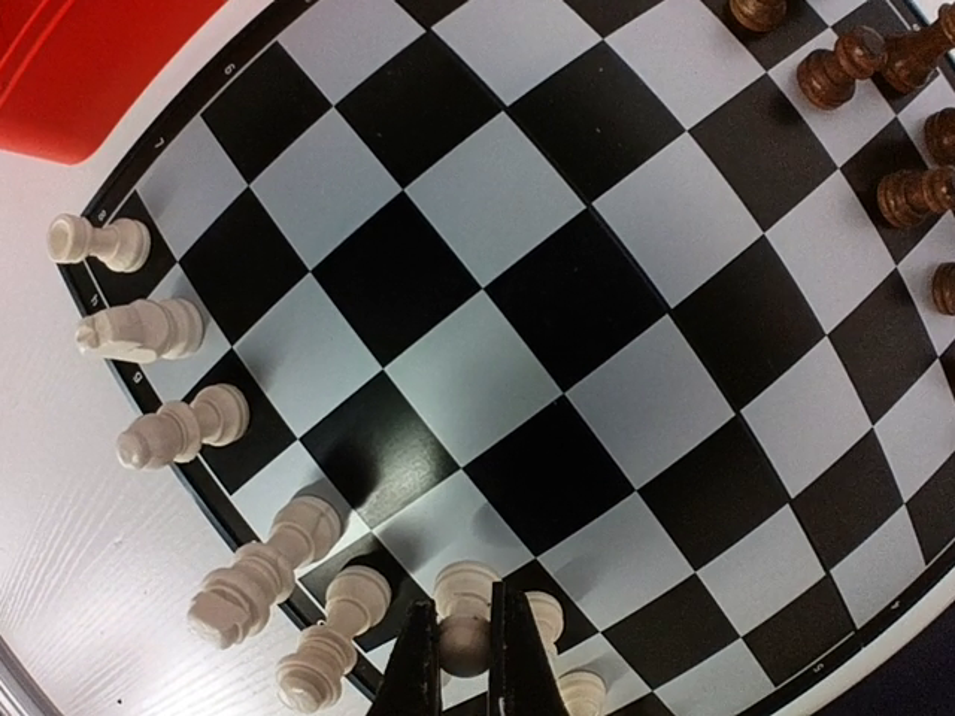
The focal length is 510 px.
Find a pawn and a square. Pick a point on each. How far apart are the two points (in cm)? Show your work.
Pawn: at (121, 245), depth ≈ 12.3 cm
Square: at (496, 200), depth ≈ 11.8 cm
Difference across the image ≈ 10.7 cm
Depth difference = 12.3 - 11.8 = 0.5 cm
Total distance = √(difference across the image² + depth difference²) = √(10.7² + 0.5²) = 10.7 cm
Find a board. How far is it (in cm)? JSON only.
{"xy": [561, 299], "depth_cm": 11.9}
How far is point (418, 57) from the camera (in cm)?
11.7
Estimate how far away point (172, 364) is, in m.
0.135
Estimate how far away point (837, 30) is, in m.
0.098
